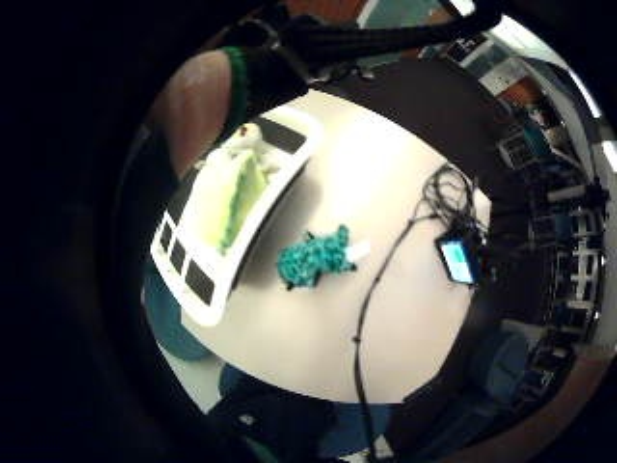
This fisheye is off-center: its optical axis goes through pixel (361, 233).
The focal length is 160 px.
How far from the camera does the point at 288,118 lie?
8.37 inches

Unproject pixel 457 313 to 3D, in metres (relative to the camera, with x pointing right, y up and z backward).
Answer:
(0.265, -0.221, -0.347)

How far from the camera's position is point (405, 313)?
0.324 m

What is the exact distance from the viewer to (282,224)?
295 millimetres

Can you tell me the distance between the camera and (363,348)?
294 mm

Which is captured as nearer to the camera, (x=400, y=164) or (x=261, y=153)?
(x=261, y=153)

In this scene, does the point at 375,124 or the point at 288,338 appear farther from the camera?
the point at 375,124

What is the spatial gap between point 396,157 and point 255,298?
0.461 metres

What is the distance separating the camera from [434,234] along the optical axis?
1.171ft

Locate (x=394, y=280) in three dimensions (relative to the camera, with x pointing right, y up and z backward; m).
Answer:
(0.070, -0.102, -0.329)

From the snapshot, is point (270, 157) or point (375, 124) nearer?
point (270, 157)

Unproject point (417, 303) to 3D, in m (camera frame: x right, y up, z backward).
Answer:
(0.129, -0.164, -0.331)

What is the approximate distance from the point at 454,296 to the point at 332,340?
1.049 ft

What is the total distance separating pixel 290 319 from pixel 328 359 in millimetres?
132

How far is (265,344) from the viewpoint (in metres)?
0.247

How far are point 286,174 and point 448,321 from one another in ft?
1.578

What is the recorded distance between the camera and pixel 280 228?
29.3cm

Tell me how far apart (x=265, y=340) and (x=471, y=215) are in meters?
0.589

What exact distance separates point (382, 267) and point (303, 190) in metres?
0.231

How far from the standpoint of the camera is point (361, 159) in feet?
1.131

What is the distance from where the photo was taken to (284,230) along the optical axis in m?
0.294
